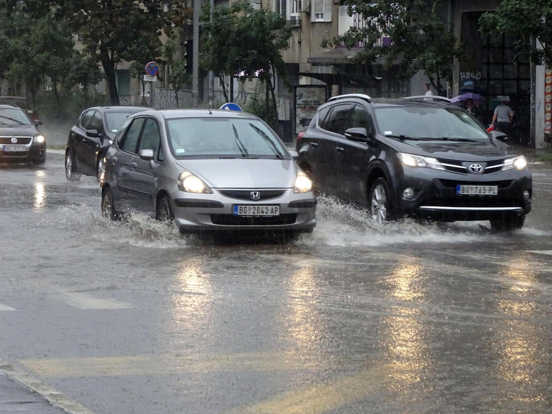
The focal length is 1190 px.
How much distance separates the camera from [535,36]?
27.9m

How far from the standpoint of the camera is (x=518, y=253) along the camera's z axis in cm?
1173

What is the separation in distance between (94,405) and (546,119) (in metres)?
30.6

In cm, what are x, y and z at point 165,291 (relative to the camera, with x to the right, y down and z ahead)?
(-84, 64, 910)

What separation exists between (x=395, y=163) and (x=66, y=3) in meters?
38.9

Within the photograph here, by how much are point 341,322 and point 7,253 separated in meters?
4.73

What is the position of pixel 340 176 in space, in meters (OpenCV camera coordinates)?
(0.81, -0.38, 14.90)

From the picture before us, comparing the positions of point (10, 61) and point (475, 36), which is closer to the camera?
point (475, 36)

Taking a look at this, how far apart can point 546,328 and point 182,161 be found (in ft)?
18.3

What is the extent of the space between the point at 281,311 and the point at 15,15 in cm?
6478

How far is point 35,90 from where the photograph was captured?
64611 mm

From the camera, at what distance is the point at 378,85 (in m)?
40.4

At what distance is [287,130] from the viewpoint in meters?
44.1

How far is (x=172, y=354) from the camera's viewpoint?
6752 mm

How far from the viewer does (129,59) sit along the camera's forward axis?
5022 centimetres

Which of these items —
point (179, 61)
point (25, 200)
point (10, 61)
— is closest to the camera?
point (25, 200)

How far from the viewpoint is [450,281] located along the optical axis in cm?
973

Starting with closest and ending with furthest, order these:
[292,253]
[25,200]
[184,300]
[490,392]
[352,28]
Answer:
[490,392], [184,300], [292,253], [25,200], [352,28]

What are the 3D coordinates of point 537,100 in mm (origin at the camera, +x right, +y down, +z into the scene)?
(7606, -3102, 34835)

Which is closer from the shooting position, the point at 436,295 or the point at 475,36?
the point at 436,295

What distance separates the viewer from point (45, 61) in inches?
2327

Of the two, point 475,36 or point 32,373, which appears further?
point 475,36

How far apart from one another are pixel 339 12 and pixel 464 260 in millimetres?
34553
